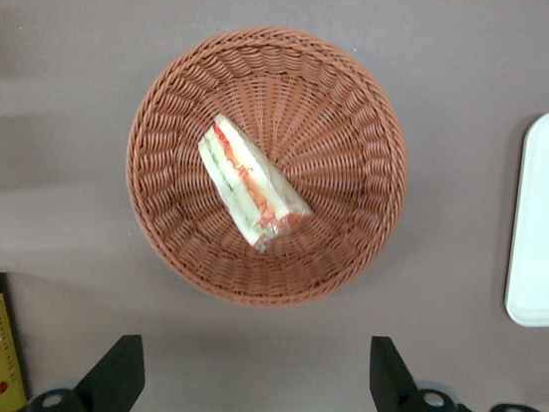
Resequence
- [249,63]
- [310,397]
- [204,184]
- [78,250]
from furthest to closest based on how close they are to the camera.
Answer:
[310,397] > [78,250] > [204,184] > [249,63]

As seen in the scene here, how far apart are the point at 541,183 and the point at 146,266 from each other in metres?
0.49

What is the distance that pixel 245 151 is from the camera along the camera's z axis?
1.242ft

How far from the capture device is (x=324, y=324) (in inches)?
19.72

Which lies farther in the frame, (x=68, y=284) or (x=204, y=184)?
(x=68, y=284)

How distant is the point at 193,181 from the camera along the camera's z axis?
45.2 centimetres

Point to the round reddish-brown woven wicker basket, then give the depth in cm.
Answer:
[267, 57], 39.3 cm

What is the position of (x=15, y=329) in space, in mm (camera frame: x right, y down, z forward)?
(-351, 168, 529)

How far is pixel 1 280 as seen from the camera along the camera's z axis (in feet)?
1.68

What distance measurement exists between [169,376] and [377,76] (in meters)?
0.47

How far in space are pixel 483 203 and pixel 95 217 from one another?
1.550 feet

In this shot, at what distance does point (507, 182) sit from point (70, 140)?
1.692 ft

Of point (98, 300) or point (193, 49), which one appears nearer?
point (193, 49)

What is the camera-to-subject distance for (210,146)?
410 mm

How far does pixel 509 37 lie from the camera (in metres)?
0.41

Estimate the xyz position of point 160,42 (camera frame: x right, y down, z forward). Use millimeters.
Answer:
(-124, -178, 431)

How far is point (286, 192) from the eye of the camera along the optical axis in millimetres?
376

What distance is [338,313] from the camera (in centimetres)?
49.6
